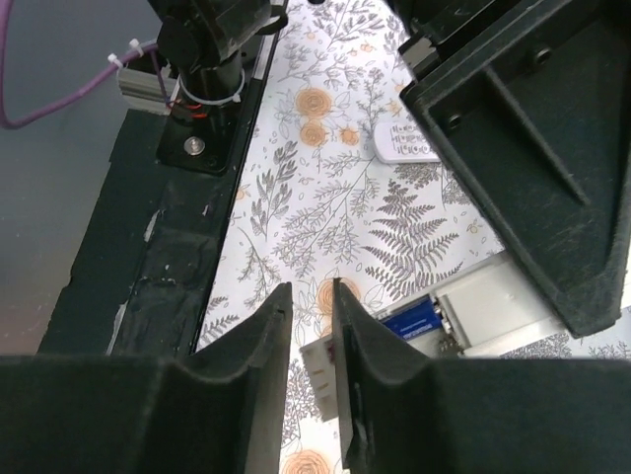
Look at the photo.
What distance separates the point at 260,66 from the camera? roughly 432 mm
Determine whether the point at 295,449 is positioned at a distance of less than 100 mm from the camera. nope
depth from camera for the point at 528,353 roughly 359 mm
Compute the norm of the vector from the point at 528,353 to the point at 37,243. roughly 458 mm
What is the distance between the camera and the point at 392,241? roughly 379 mm
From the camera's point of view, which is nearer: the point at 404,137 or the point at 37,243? the point at 37,243
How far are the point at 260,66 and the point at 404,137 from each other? roughly 180 mm
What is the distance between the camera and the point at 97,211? roughly 356 mm
